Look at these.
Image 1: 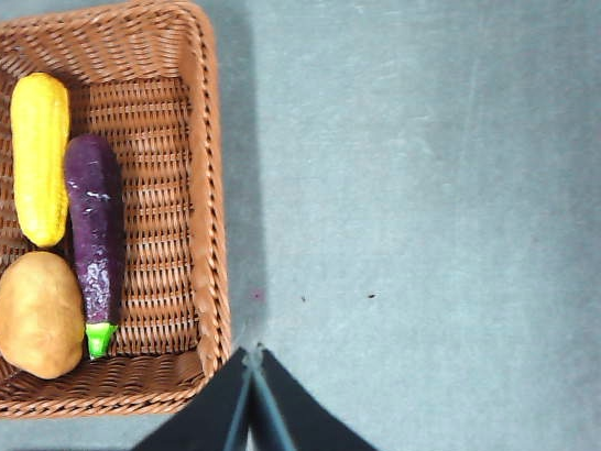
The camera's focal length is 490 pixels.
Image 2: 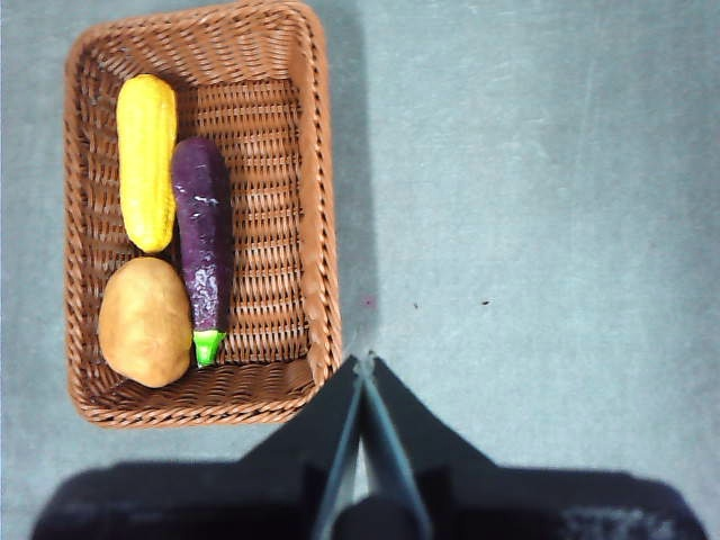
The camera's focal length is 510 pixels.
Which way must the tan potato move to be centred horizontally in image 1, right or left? Right
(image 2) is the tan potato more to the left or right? Left
